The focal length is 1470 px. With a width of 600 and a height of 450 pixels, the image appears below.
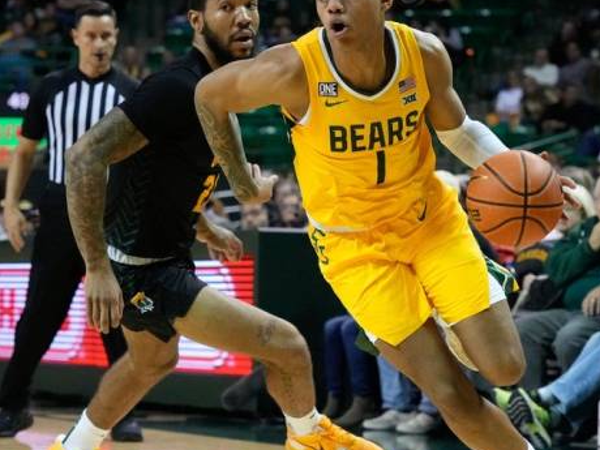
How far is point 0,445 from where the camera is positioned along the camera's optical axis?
714 cm

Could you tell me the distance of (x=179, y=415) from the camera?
9293mm

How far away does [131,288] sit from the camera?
5363 mm

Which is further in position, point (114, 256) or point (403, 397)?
point (403, 397)

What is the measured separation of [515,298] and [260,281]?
4.90 feet

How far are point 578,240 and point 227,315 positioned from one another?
3.54 metres

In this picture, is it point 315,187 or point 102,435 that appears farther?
point 102,435

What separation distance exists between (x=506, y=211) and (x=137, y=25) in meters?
17.5

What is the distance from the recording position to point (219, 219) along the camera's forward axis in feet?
37.9

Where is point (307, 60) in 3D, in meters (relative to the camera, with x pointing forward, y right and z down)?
(4.53, 0.02, -0.50)

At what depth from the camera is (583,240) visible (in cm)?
815

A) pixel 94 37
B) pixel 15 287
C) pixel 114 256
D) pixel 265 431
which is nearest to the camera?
pixel 114 256

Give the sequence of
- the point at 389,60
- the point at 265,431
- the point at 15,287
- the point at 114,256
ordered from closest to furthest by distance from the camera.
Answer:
the point at 389,60
the point at 114,256
the point at 265,431
the point at 15,287

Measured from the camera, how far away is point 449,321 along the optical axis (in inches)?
180

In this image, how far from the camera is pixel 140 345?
544 cm

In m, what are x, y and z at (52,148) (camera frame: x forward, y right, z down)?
(7.18, -1.19, -0.37)

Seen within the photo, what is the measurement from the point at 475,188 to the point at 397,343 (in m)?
0.56

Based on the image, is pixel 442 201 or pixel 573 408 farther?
pixel 573 408

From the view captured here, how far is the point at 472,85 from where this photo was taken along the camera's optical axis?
1756 centimetres

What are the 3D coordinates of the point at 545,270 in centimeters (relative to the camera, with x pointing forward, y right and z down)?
(843, 142, 26)

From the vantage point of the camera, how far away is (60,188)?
23.1 ft

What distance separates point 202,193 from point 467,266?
4.47ft

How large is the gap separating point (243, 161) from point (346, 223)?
1.38 feet
